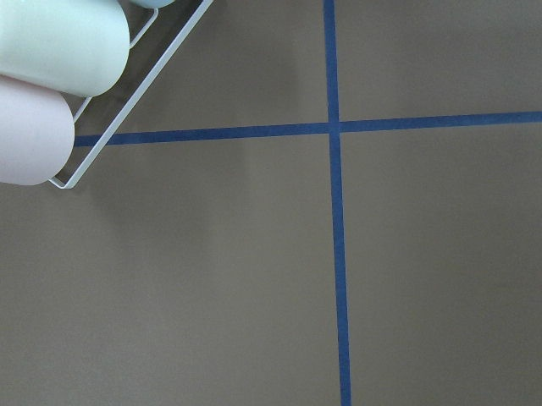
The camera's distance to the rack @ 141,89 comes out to 35.2 centimeters.
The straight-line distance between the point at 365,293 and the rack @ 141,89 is 27.6 centimeters.
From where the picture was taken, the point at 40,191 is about 36.3 centimeters away.
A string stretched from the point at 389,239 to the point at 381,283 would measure 4.1 centimeters.
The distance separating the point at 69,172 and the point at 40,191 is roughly 3.4 centimeters.
